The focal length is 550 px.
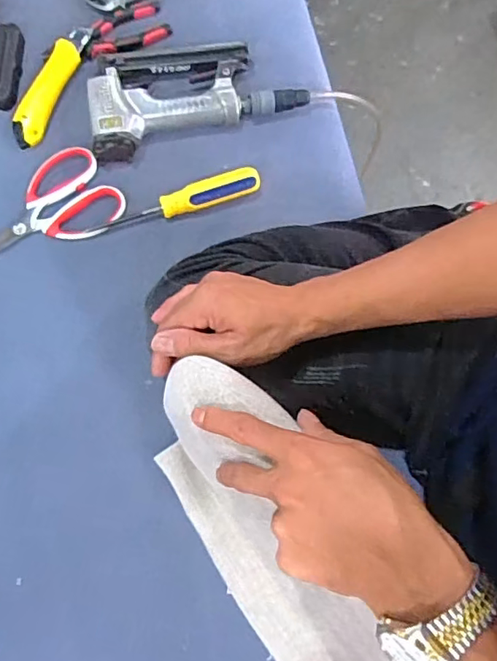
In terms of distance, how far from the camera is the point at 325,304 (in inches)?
16.28

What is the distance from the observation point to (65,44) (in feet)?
2.077

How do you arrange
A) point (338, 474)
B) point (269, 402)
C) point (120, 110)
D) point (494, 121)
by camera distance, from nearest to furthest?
point (338, 474)
point (269, 402)
point (120, 110)
point (494, 121)

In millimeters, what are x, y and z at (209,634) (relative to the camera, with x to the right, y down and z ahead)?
(-40, 303, 546)

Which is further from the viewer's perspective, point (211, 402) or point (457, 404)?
point (457, 404)

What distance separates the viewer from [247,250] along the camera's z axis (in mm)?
522

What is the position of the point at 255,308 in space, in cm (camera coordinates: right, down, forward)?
(0.5, -1.7, 41.2)

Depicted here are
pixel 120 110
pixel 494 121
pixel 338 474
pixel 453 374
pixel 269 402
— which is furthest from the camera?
pixel 494 121

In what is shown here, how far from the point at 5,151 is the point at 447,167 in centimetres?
125.8

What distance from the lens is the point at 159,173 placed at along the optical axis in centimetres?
62.2

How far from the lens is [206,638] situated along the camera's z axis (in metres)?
0.544

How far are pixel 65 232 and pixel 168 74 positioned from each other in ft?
0.752

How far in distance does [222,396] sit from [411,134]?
1409 mm

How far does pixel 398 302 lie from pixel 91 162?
40.2 cm

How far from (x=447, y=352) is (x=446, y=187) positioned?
122.7 centimetres

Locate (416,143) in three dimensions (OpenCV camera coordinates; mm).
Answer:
(463, -521, 1568)

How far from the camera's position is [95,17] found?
67.4 cm

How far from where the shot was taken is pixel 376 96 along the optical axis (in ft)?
5.251

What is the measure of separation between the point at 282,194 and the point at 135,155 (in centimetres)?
17.7

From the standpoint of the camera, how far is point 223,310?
1.334ft

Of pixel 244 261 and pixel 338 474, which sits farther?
pixel 244 261

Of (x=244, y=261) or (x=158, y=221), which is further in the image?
(x=158, y=221)

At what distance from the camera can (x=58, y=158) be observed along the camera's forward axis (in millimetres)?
623
